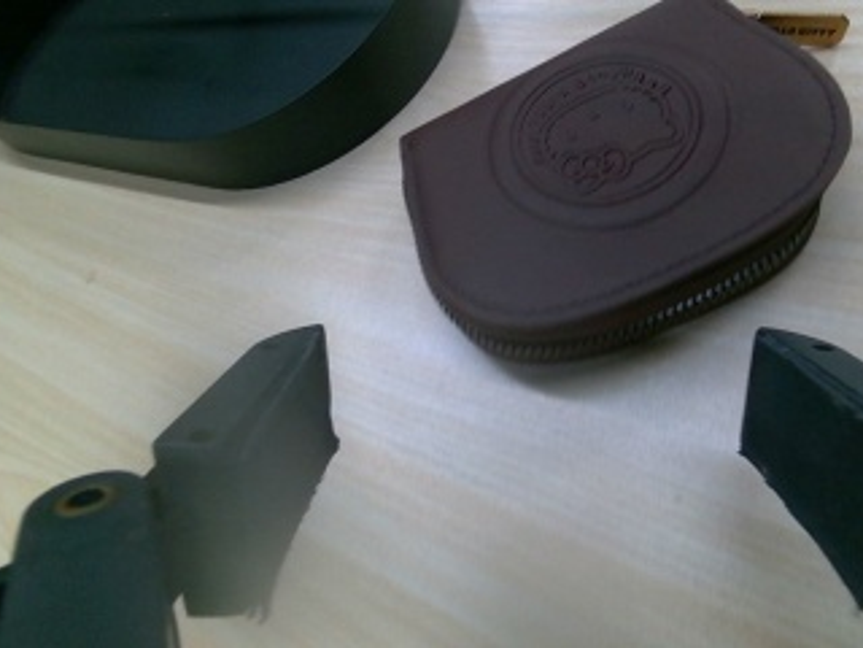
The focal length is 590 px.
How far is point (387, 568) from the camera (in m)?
0.150
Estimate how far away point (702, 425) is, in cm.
14.0
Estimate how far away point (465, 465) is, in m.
0.154
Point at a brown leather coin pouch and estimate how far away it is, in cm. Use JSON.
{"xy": [618, 182], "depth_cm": 14.3}
